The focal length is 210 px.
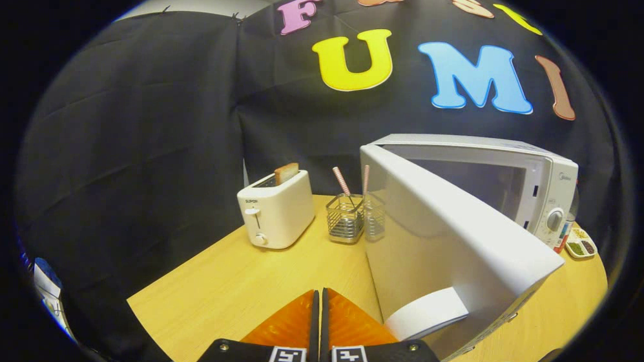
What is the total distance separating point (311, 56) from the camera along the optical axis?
0.725 metres

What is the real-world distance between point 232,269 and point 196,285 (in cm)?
10.2

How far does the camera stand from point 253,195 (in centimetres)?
43.9

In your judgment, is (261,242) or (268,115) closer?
(261,242)

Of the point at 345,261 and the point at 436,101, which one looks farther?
the point at 436,101

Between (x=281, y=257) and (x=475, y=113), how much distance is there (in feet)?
2.428

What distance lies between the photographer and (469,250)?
7.3 centimetres

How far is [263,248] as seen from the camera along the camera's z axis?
1.651 feet

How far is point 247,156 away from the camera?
3.195 feet

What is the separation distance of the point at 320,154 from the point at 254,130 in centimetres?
35.1

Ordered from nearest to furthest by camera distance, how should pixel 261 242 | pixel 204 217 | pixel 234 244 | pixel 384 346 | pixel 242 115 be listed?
pixel 384 346, pixel 261 242, pixel 234 244, pixel 204 217, pixel 242 115

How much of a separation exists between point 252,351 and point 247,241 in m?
0.546

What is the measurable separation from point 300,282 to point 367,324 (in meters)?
0.312

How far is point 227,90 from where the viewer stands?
2.804ft

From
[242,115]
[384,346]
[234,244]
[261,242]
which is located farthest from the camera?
[242,115]

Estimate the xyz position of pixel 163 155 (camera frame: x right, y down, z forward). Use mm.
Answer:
(-598, -135, 634)

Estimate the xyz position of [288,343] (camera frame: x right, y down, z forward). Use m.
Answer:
(-0.016, 0.082, 0.066)

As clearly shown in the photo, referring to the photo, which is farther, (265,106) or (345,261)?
(265,106)

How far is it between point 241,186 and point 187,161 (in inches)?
12.33

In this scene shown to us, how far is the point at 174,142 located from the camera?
2.207 feet

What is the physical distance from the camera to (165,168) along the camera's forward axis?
645 mm

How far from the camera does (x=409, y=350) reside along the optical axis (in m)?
0.050

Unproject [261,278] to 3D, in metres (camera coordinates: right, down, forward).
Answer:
(-0.126, 0.227, 0.380)
